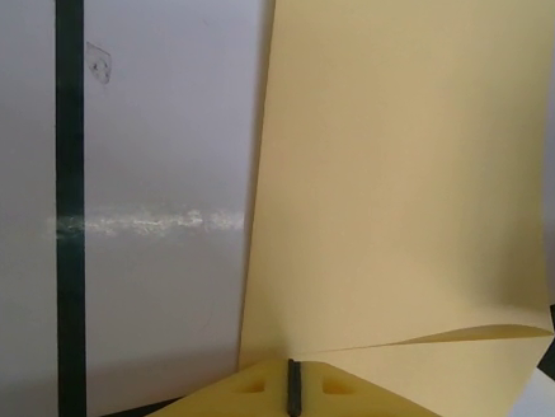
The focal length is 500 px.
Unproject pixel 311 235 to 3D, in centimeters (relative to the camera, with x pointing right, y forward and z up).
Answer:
(0.7, 9.9, -0.5)

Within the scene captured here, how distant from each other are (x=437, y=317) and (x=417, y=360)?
0.038ft

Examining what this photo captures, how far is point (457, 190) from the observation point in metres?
0.123

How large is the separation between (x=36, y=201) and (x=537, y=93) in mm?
133

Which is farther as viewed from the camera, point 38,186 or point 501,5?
point 501,5

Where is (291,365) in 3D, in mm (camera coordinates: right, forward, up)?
(2, 88, -27)

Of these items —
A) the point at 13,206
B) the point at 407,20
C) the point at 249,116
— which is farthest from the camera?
the point at 407,20

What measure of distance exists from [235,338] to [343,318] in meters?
0.025

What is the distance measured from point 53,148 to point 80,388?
0.118ft

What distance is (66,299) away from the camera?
7.5 cm

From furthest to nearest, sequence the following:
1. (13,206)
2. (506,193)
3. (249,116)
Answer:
(506,193), (249,116), (13,206)

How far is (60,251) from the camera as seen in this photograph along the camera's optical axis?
74 millimetres

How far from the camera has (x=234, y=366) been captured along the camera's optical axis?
91 mm

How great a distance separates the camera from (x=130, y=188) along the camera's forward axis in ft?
0.259

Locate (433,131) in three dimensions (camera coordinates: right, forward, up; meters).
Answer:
(0.037, 0.117, 0.018)

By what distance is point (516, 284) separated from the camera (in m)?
0.139

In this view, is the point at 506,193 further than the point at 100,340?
Yes

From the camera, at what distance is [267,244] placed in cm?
9.3

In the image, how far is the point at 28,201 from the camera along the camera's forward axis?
0.234 ft

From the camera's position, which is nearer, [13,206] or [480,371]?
[13,206]

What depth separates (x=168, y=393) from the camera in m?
0.084

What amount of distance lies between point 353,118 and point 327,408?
5.7 cm

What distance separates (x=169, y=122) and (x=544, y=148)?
0.375ft
